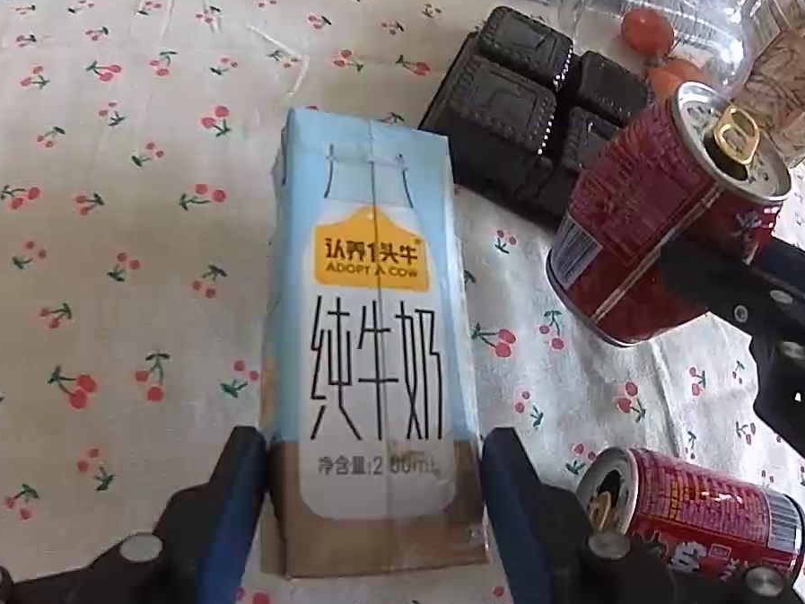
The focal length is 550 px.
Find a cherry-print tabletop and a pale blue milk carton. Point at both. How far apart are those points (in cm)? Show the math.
Cherry-print tabletop: pixel (36, 296), depth ≈ 17.5 cm
Pale blue milk carton: pixel (369, 330), depth ≈ 11.8 cm
Offset in the image plane ≈ 12.2 cm
Depth offset = 17.5 − 11.8 = 5.7 cm
Distance = √(offset in the image plane² + depth offset²) = √(12.2² + 5.7²) = 13.5 cm
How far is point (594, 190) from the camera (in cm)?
17.0
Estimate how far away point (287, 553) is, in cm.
9.9
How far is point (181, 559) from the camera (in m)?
0.074
